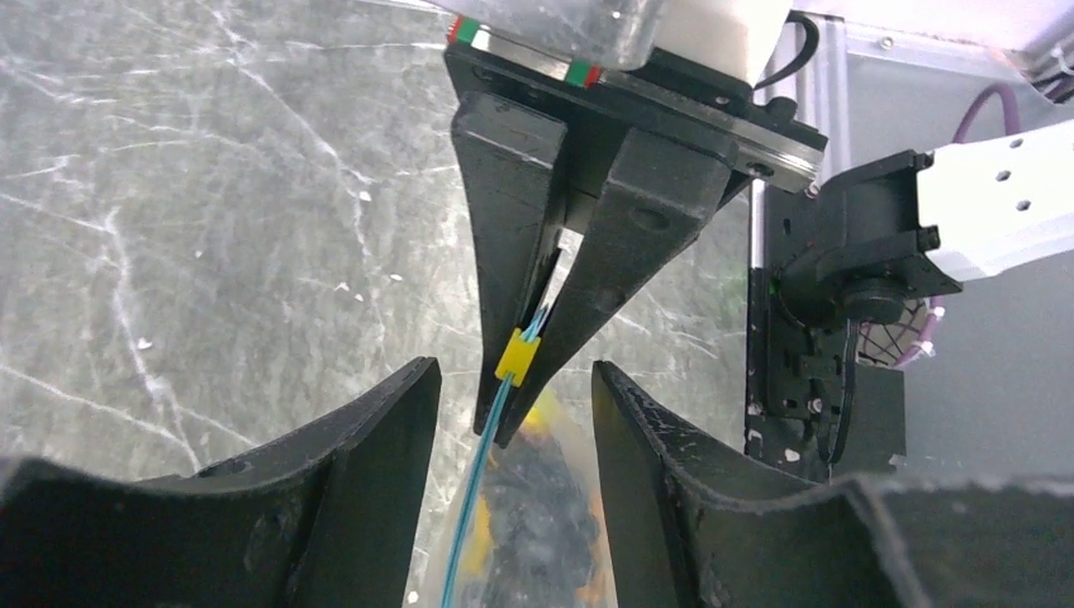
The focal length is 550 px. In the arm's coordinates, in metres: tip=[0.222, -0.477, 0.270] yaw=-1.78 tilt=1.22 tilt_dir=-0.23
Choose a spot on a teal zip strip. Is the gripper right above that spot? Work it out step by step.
Teal zip strip: pixel (531, 332)
Where the gripper would land: (512, 382)
Gap right in the image ≈ 0.005 m
Gap up in the image ≈ 0.012 m
Image right, in the arm's axes = (cos(yaw), sin(yaw)) = (cos(-1.78), sin(-1.78)) = (-0.208, -0.978)
Image up, in the arm's axes = (-sin(yaw), cos(yaw)) = (0.978, -0.208)
Move = gap right × image right + gap up × image up = 0.005 × (-0.208, -0.978) + 0.012 × (0.978, -0.208) = (0.011, -0.007) m
New position = tip + move = (0.222, -0.477) + (0.011, -0.007) = (0.233, -0.484) m
Length of the move = √(0.011² + (-0.007)²) = 0.013 m
Lined up (within 0.02 m)? 0.013 < 0.02, so yes
